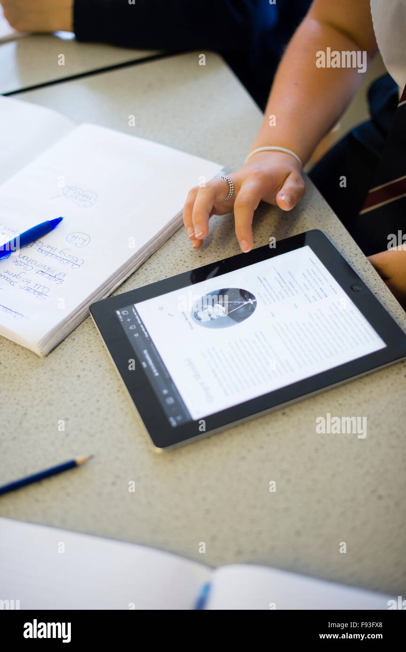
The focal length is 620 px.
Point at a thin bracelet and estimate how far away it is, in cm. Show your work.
Location: (274, 150)
Endpoints: (250, 152), (298, 156)
Size in the image = √((298 − 250)² + (156 − 152)²) = 48 px
Real size ≈ 5.2 cm
Distance = focal length × real size ÷ size in the image = 620 × 5.2 ÷ 48 = 67.2 cm
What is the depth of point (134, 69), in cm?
82.1
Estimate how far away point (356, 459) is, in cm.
48.5
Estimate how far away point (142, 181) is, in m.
0.659
